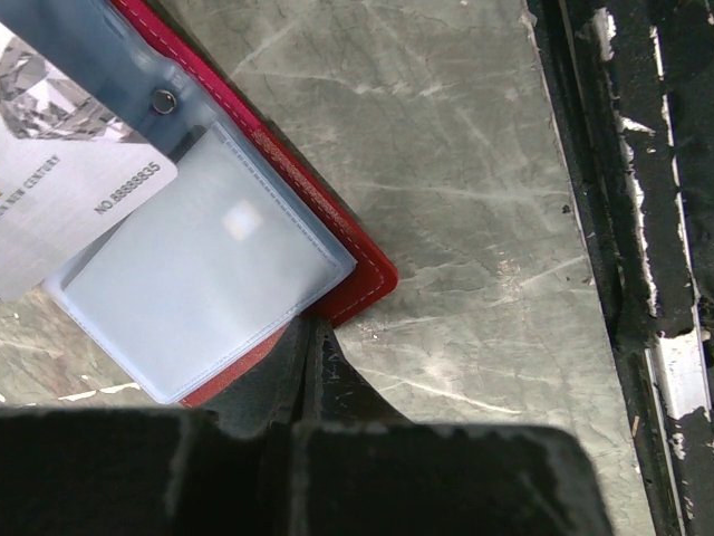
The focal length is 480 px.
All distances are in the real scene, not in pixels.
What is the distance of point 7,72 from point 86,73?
17mm

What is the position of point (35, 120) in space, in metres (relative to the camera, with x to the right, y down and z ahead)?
(-0.072, -0.033, 0.104)

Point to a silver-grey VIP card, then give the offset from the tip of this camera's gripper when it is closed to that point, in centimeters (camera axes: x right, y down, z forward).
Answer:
(18, 191), offset (-7.3, -3.8, -3.1)

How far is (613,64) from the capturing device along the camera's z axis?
104mm

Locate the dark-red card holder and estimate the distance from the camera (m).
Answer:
(357, 279), 0.141 m

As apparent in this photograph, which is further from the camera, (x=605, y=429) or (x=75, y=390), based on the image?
(x=75, y=390)

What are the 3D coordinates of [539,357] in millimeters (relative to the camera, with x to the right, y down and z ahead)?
(53, 26, 144)

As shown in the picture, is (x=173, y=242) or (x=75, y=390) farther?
(x=75, y=390)

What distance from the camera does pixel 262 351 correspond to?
154 millimetres

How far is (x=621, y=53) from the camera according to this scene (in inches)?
4.04

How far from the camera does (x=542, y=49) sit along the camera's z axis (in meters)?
0.106

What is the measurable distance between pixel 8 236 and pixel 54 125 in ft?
0.142

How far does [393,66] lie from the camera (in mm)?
114

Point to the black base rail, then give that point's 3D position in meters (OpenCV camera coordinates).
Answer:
(687, 267), at (0.081, 0.000, 0.121)

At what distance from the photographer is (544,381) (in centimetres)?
14.7

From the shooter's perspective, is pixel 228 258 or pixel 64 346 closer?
pixel 228 258

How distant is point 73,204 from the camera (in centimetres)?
12.2

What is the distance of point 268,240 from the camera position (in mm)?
136

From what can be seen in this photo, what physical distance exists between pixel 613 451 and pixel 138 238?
0.162 m
